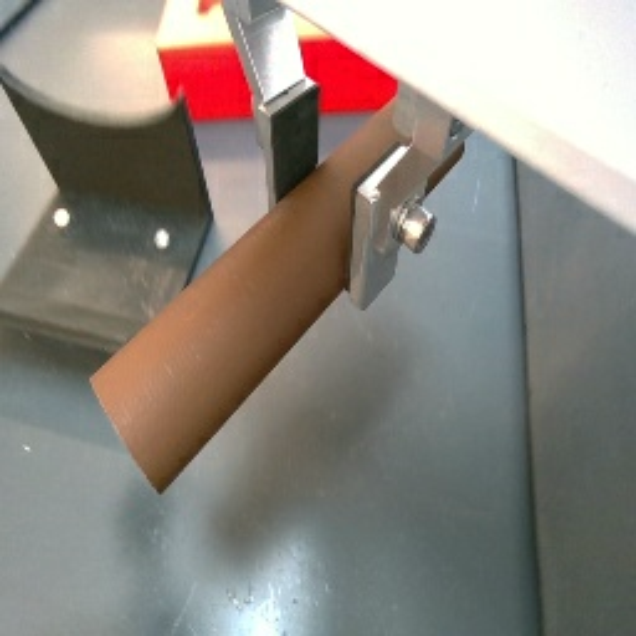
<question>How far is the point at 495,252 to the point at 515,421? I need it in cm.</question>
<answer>~9.0 centimeters</answer>
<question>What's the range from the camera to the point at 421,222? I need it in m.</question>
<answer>~0.108 meters</answer>
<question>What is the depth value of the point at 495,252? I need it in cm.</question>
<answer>~25.7 centimeters</answer>
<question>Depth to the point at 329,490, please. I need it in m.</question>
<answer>~0.195 meters</answer>
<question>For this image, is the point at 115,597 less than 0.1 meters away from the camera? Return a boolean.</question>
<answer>false</answer>
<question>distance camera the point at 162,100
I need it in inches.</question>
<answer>~13.3 inches</answer>
